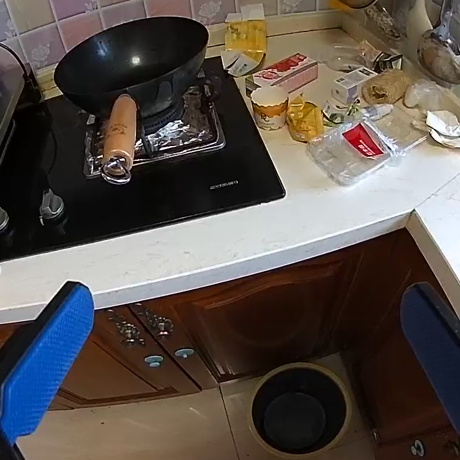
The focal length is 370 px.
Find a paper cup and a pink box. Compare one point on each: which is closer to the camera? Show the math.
Paper cup: at (268, 108), depth ≈ 53.7 cm
Pink box: at (284, 73), depth ≈ 62.0 cm
Comparison: 53.7 < 62.0
Answer: paper cup
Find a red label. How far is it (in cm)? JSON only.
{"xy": [361, 144], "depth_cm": 49.1}
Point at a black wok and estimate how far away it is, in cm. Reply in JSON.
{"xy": [133, 66], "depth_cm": 59.1}
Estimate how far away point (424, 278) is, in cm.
45.5
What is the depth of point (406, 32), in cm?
58.2
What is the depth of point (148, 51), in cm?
59.0
